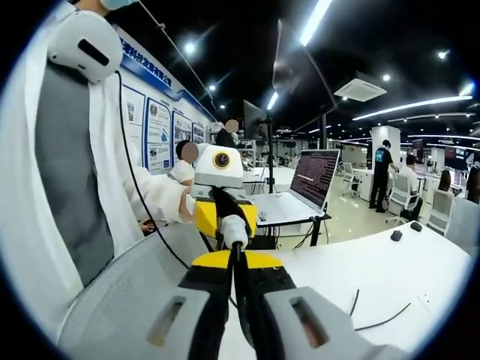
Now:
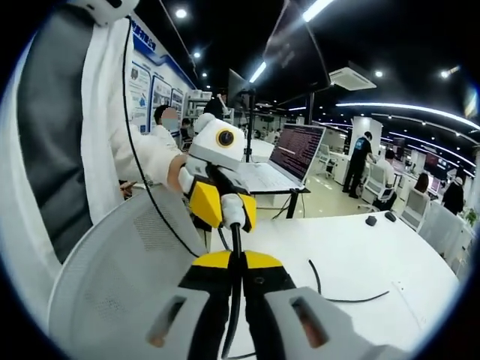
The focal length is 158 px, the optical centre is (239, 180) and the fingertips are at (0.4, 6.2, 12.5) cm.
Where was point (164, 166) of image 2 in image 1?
[176, 198]
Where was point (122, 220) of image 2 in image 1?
[143, 252]
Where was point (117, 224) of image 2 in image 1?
[137, 256]
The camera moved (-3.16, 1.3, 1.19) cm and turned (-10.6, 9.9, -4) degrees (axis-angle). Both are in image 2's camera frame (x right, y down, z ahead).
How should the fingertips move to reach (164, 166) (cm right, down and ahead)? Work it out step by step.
Match in image 1: (176, 198)
Lens distortion: too large to triangulate
Depth ≈ 26.7 cm
Right of the camera ≈ -13.9 cm
Down from the camera ≈ -2.7 cm
Offset = (right, down, depth) − fingertips = (-13.9, -2.7, 26.7) − (0.4, 6.2, 12.5) = (-14.3, -8.9, 14.2) cm
If I closed now, would that point be between the fingertips? no
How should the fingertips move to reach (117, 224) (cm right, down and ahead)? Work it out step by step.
Match in image 1: (137, 256)
Lens distortion: large, but it has little effect on this depth
With the camera's turn undone = (137, 256) rotated by (10.6, -9.9, 4) degrees = (98, 222)
Shift in x = 98 − 117 = -19 px
Pixels from centre = 98 − 239 = -141 px
Depth = (focal length × move right − pixels from centre × move ahead) ÷ shift = (158 × (-3.16) − (-141) × 1.19) ÷ (-19) = (-499.28 − (-167.79)) ÷ (-19) = -331.49 ÷ (-19) = 17.4 cm
Right of the camera ≈ -18.0 cm
Down from the camera ≈ 6.4 cm
Offset = (right, down, depth) − fingertips = (-18.0, 6.4, 17.4) − (0.4, 6.2, 12.5) = (-18.4, 0.2, 4.9) cm
If I closed now, would that point be between the fingertips? no
